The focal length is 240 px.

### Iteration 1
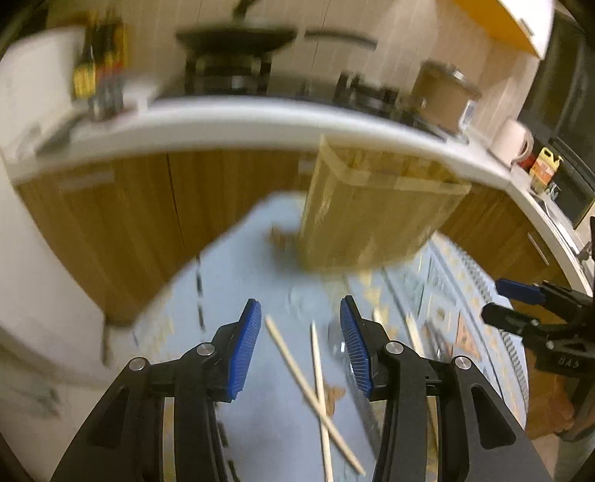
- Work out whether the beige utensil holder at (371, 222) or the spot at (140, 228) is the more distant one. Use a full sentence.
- Of the pair the beige utensil holder at (371, 222) and the spot at (140, 228), the one farther out is the spot at (140, 228).
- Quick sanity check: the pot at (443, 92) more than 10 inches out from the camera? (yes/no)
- yes
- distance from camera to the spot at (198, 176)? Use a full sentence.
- From the lens, the spot at (198, 176) is about 14.8 inches away.

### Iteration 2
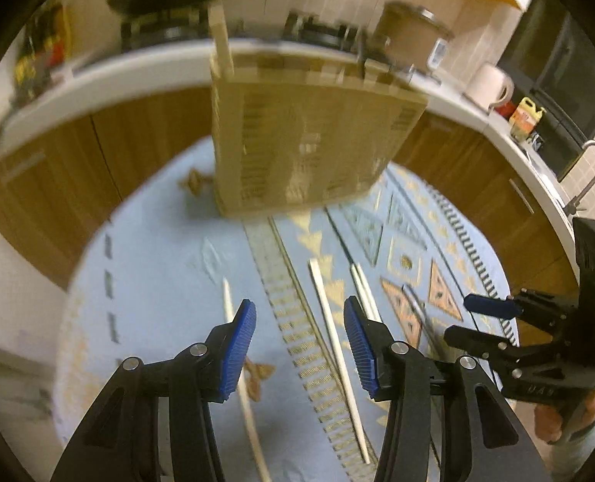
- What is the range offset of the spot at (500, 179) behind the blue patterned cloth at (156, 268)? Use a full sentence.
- Behind the blue patterned cloth at (156, 268), at a greater camera distance, sits the spot at (500, 179), by 15.3 inches.
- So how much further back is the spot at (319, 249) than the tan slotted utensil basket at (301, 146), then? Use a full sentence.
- The depth gap between the tan slotted utensil basket at (301, 146) and the farther spot at (319, 249) is 2.3 inches.
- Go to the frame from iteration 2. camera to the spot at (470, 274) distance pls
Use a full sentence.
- The spot at (470, 274) is at a depth of 10.2 inches.
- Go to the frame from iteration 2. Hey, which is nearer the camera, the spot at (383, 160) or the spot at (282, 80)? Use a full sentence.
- In the comparison between the spot at (383, 160) and the spot at (282, 80), the closer to the camera is the spot at (282, 80).
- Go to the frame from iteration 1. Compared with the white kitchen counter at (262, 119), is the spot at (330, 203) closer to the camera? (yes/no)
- yes
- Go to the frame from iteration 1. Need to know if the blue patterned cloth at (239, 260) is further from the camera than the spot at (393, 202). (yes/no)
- yes
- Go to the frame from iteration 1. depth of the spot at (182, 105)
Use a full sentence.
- From where the picture was taken, the spot at (182, 105) is about 12.0 inches away.
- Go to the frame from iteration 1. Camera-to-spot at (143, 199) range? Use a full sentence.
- The z-distance from the camera to the spot at (143, 199) is 14.5 inches.
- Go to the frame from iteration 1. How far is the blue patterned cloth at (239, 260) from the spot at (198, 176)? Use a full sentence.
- Going straight from the blue patterned cloth at (239, 260) to the spot at (198, 176) covers 7.8 inches.
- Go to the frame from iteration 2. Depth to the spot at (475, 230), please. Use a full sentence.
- The scene depth at the spot at (475, 230) is 12.3 inches.
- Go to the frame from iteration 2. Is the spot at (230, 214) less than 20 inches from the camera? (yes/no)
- yes
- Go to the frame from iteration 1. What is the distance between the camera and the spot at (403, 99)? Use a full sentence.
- Measured from the camera, the spot at (403, 99) is 28.4 inches away.
